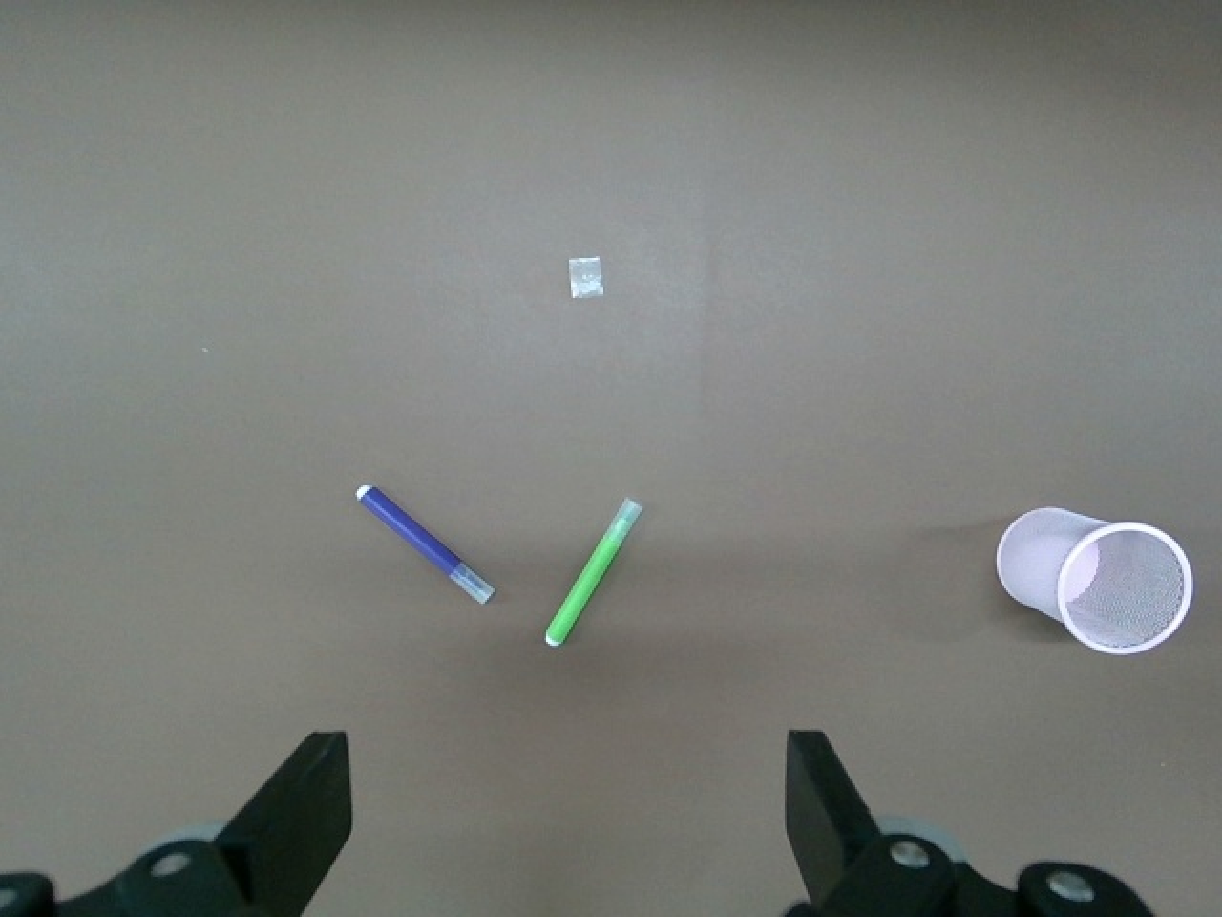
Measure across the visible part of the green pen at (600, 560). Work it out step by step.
Physical span ≈ 13.1 cm
Edge pixels: (550, 644), (635, 503)
Apparent span = √((635 − 550)² + (644 − 503)²) = 165 px
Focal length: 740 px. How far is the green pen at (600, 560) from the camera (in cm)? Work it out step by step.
Distance from the camera = focal length × physical span ÷ apparent span = 740 × 13.1 ÷ 165 = 58.8 cm
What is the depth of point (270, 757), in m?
0.611
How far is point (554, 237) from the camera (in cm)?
56.4
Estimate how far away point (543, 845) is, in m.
0.616
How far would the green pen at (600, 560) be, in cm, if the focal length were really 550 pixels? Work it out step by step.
Distance from the camera = focal length × physical span ÷ apparent span = 550 × 13.1 ÷ 165 = 43.7 cm
